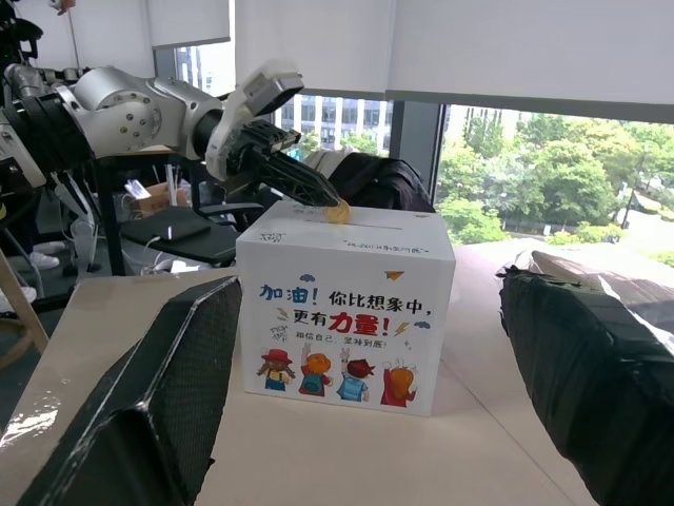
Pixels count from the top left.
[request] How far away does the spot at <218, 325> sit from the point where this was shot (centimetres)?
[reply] About 8.6 cm
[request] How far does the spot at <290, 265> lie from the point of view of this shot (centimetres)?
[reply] About 34.6 cm
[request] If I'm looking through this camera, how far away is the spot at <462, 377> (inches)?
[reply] About 16.3 in
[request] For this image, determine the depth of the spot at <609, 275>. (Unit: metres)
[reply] About 0.482 m
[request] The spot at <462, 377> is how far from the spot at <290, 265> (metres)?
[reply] About 0.214 m
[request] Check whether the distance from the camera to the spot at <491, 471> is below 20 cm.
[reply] No
